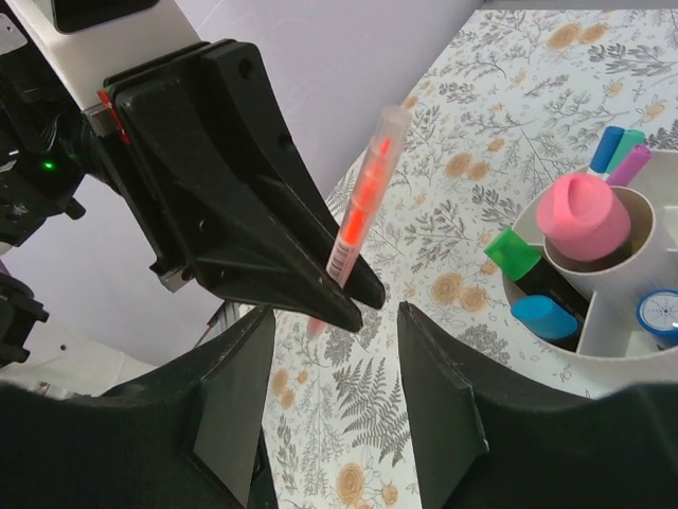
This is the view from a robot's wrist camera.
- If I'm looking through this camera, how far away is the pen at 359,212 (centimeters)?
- I'd estimate 13.4 centimeters.
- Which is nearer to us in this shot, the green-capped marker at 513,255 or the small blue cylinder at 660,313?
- The small blue cylinder, by the look of it.
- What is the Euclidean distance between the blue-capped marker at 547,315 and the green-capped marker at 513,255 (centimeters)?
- Roughly 7.8 centimeters.
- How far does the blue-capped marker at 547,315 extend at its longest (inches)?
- I make the blue-capped marker at 547,315 about 1.5 inches.
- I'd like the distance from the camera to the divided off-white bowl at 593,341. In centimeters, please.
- I'd say 25.4 centimeters.
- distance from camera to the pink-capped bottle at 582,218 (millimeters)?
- It's about 223 millimeters away.
